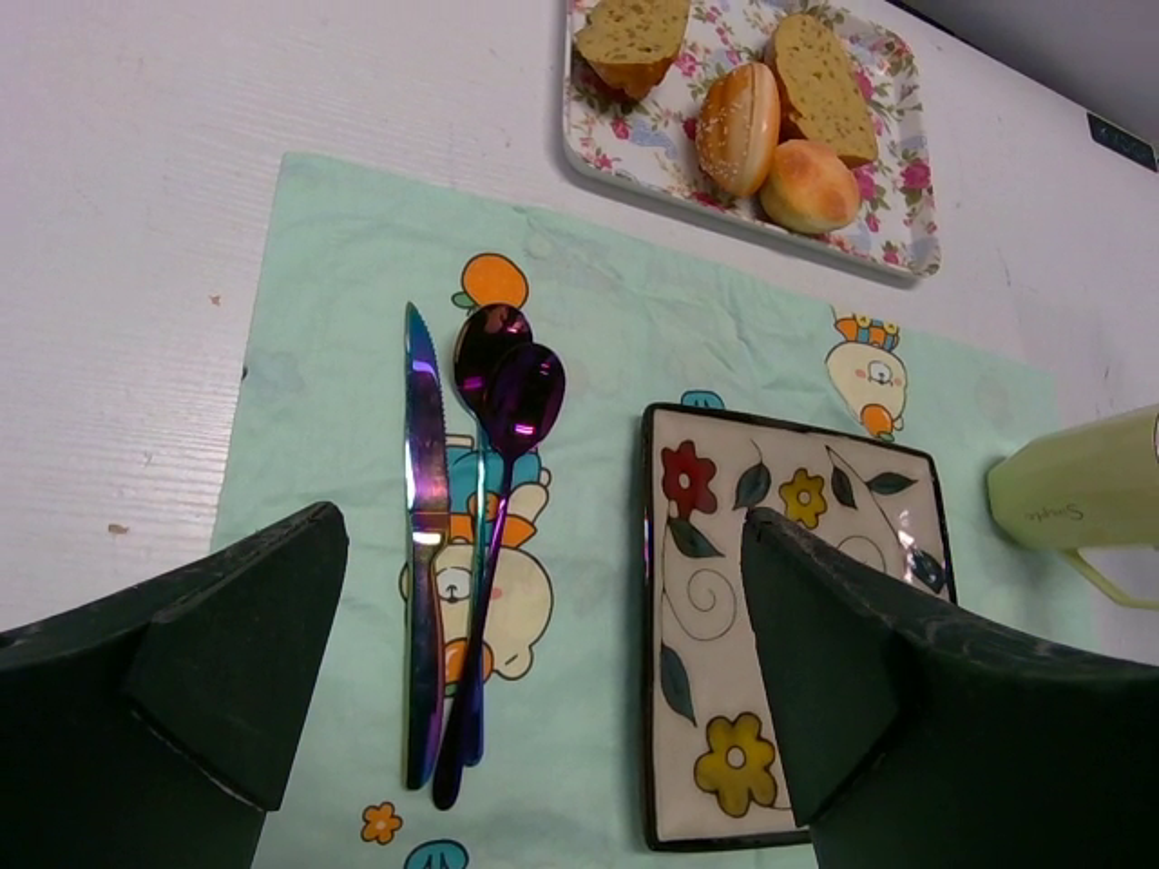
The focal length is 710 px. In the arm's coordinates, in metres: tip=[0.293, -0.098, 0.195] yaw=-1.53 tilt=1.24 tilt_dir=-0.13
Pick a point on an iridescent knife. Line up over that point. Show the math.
Iridescent knife: pixel (424, 544)
Where the gripper would land: (369, 599)
Error right in the image ~ 0.021 m
Error up in the image ~ 0.025 m
Image right, in the arm's axes = (cos(yaw), sin(yaw)) = (cos(-1.53), sin(-1.53)) = (0.041, -0.999)
Image up, in the arm's axes = (-sin(yaw), cos(yaw)) = (0.999, 0.041)
Move = error right * image right + error up * image up = 0.021 * (0.041, -0.999) + 0.025 * (0.999, 0.041) = (0.026, -0.020) m
Goal = tip + move = (0.293, -0.098) + (0.026, -0.020) = (0.319, -0.118) m
Distance to move = sqrt(0.026**2 + (-0.020)**2) = 0.033 m
Lined up to begin with (within 0.02 m)? 0.033 >= 0.02, so no
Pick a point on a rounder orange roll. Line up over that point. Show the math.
Rounder orange roll: pixel (806, 185)
Where the gripper would land: (369, 599)
Error right in the image ~ 0.228 m
Error up in the image ~ 0.252 m
Image right, in the arm's axes = (cos(yaw), sin(yaw)) = (cos(-1.53), sin(-1.53)) = (0.041, -0.999)
Image up, in the arm's axes = (-sin(yaw), cos(yaw)) = (0.999, 0.041)
Move = error right * image right + error up * image up = 0.228 * (0.041, -0.999) + 0.252 * (0.999, 0.041) = (0.261, -0.217) m
Goal = tip + move = (0.293, -0.098) + (0.261, -0.217) = (0.554, -0.315) m
Distance to move = sqrt(0.261**2 + (-0.217)**2) = 0.339 m
Lined up to begin with (within 0.02 m)? 0.339 >= 0.02, so no
